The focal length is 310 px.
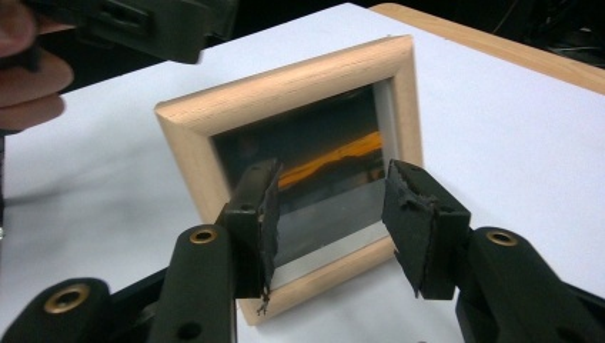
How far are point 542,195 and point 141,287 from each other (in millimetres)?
258

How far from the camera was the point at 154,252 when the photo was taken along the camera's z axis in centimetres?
21.3

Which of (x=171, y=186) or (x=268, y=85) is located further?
(x=171, y=186)

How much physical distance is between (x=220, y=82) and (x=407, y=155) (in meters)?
0.273

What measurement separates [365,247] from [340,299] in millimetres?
36

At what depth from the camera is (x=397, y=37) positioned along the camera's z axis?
0.479 ft

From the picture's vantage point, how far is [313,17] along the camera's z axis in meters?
0.490

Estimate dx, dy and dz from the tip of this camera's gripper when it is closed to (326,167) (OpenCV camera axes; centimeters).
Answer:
(0.3, -0.8, 4.6)

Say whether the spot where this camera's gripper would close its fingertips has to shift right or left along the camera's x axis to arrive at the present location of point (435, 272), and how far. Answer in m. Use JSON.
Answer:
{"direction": "right", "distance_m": 0.023}

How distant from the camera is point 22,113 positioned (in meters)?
0.155

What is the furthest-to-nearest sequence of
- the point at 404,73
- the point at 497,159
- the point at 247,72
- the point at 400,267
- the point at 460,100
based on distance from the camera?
the point at 247,72, the point at 460,100, the point at 497,159, the point at 400,267, the point at 404,73

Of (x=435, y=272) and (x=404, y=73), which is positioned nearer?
(x=435, y=272)

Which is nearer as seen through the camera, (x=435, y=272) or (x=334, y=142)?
(x=435, y=272)

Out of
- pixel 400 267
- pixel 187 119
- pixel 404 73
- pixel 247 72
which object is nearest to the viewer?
pixel 187 119

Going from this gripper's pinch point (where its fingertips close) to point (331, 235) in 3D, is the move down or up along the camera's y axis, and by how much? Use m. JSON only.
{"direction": "down", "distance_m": 0.029}

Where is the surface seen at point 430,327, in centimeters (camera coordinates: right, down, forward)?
(6.9, 8.4, 16.6)

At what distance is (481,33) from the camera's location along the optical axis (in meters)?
0.450

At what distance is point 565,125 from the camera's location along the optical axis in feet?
0.884

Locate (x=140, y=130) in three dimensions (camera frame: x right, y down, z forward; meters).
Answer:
(-0.163, -0.041, 0.312)

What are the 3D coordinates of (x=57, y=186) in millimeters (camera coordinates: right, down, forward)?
(-210, 13, 265)

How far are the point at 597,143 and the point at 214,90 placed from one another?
30.3 centimetres

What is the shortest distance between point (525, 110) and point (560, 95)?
4.7 cm

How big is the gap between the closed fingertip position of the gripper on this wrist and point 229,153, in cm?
4.8

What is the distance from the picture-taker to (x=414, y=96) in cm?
15.5

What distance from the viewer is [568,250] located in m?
0.190

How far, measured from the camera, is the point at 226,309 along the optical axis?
0.166 feet
